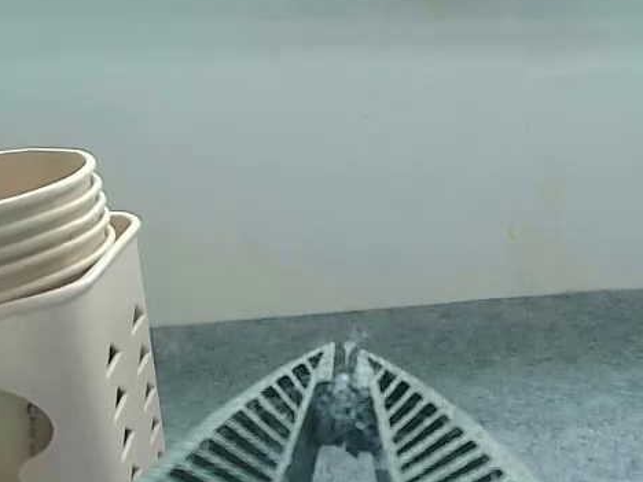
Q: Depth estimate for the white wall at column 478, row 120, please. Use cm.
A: About 44.9cm.
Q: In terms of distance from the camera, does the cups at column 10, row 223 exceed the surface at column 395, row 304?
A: No.
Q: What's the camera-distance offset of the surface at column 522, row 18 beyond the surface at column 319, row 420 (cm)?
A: About 30.3cm.
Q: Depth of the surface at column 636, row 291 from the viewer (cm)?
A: About 50.8cm.
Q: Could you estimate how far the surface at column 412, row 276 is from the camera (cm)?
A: About 49.6cm.
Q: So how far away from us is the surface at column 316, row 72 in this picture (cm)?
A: About 42.8cm.
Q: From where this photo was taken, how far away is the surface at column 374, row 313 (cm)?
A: About 49.4cm.
